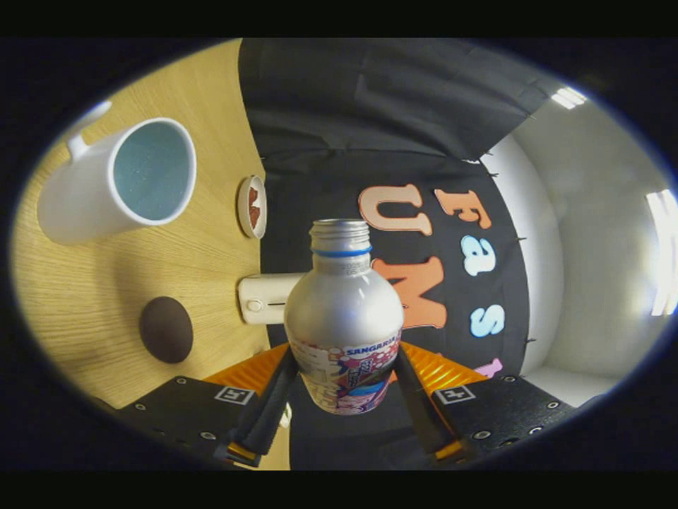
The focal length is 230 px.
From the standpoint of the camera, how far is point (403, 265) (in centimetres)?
83.5

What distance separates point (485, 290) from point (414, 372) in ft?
3.148

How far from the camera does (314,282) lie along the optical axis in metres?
0.110

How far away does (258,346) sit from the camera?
1.942 feet

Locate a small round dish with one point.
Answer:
(252, 206)

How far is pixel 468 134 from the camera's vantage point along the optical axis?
786 millimetres

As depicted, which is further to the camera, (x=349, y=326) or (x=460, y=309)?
(x=460, y=309)

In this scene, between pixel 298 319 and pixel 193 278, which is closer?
pixel 298 319

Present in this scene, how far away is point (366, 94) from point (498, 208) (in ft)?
2.828

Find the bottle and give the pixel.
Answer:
[344, 332]

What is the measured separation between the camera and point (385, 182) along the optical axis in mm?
896

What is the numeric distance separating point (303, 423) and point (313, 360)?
0.907m

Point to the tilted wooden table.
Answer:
[114,325]

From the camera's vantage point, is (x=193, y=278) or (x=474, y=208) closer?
(x=193, y=278)

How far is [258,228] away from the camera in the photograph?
2.114 feet

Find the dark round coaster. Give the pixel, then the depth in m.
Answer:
[166,329], 0.189 m

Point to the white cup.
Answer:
(118,180)

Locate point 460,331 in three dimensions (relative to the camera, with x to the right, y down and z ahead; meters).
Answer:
(0.493, 0.355, 0.798)

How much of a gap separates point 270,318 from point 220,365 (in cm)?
17.6

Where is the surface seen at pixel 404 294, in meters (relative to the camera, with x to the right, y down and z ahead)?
(0.240, 0.167, 0.814)

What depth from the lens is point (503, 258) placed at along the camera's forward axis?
2.903ft

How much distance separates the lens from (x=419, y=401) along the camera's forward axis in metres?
0.078
